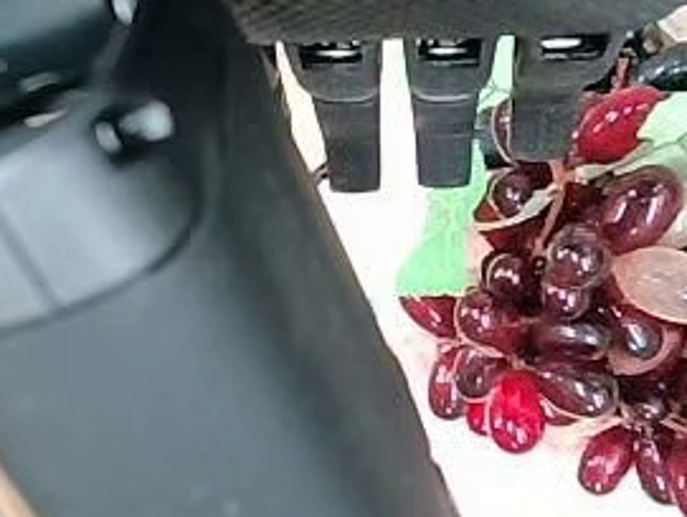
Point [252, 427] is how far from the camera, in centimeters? 6.6
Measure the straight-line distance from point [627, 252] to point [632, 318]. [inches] 0.8
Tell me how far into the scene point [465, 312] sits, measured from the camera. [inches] 10.2
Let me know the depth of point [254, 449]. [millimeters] 68
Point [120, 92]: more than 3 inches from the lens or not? No.
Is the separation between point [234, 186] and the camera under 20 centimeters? Yes.
